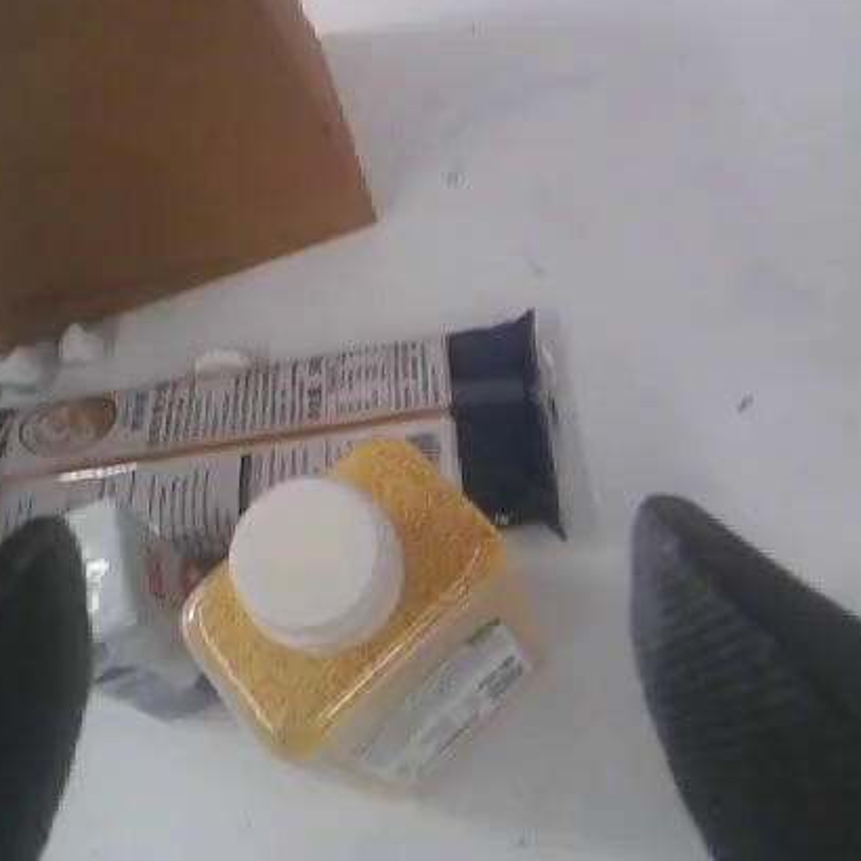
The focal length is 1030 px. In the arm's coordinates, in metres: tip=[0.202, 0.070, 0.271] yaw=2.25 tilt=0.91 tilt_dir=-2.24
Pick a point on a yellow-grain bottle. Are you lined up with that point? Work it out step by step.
Yellow-grain bottle: pixel (360, 660)
Spot straight below the gripper: (541, 810)
Gap right in the image ≈ -0.031 m
Gap up in the image ≈ 0.022 m
Image right, in the arm's axes = (cos(yaw), sin(yaw)) = (cos(2.25), sin(2.25)) = (-0.628, 0.778)
Image up, in the arm's axes = (-sin(yaw), cos(yaw)) = (-0.778, -0.628)
Move = gap right · image right + gap up · image up = -0.031 · (-0.628, 0.778) + 0.022 · (-0.778, -0.628) = (0.002, -0.038) m
Target = tip + move = (0.202, 0.070) + (0.002, -0.038) = (0.204, 0.032) m
Length of the move = √(0.002² + (-0.038)²) = 0.038 m
Lined up (within 0.02 m)? 0.038 ≥ 0.02, so no
